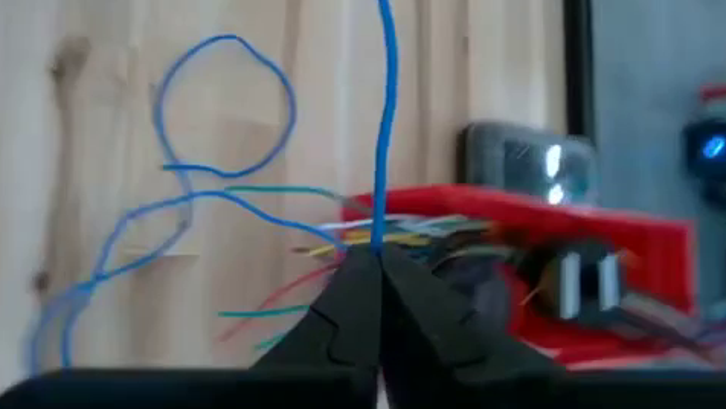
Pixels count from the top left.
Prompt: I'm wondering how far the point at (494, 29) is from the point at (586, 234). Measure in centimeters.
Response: ~19.4 cm

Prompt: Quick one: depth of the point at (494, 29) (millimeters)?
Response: Close to 441 mm.

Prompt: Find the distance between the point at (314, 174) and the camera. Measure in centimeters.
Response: The depth is 32.6 cm.

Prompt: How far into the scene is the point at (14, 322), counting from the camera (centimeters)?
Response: Its depth is about 22.5 cm.

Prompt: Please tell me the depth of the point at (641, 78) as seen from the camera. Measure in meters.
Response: It's about 2.243 m away.

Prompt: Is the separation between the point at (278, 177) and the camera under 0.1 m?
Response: No

